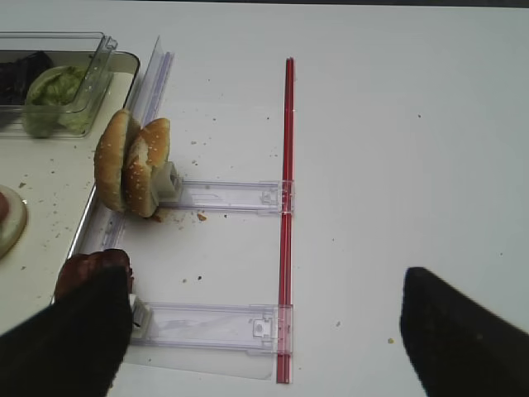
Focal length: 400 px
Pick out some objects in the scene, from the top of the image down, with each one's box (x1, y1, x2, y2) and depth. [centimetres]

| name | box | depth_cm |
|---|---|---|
| clear plastic container | [0, 32, 117, 137] | 46.8 |
| metal tray | [0, 52, 141, 323] | 42.3 |
| red strip | [277, 58, 294, 384] | 34.6 |
| green lettuce | [22, 66, 89, 137] | 46.6 |
| round bread bun | [94, 109, 140, 213] | 32.2 |
| round bread bun | [124, 118, 170, 218] | 33.7 |
| clear plastic rail | [160, 179, 293, 214] | 41.0 |
| round bread bun | [0, 185, 27, 258] | 37.6 |
| clear plastic rail | [131, 295, 292, 354] | 33.1 |

